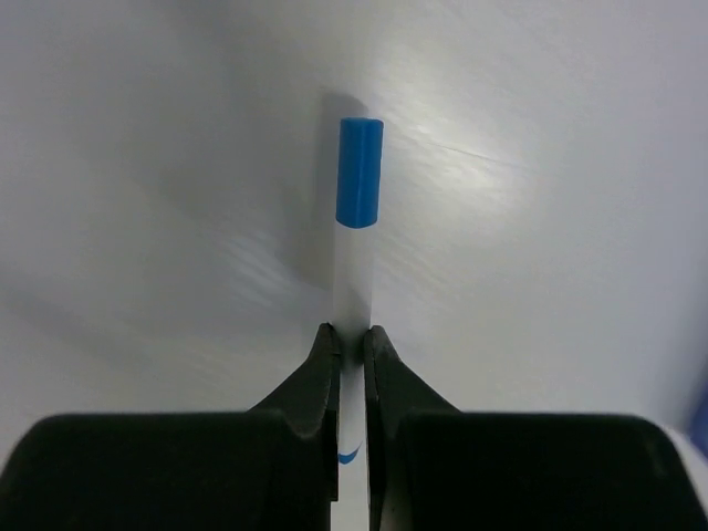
[INFO] shallower of the spot at pixel 413,379 and the spot at pixel 231,82: the spot at pixel 413,379
[INFO] depth reading for the spot at pixel 93,58: 12.2 cm
[INFO] est. distance the spot at pixel 261,250 to the spot at pixel 413,379: 8.1 cm
[INFO] farther from viewpoint the spot at pixel 50,347 vs the spot at pixel 173,138: the spot at pixel 50,347
[INFO] distance from camera to the spot at pixel 261,250: 15.4 cm
[INFO] distance from camera to the spot at pixel 449,77: 13.3 cm
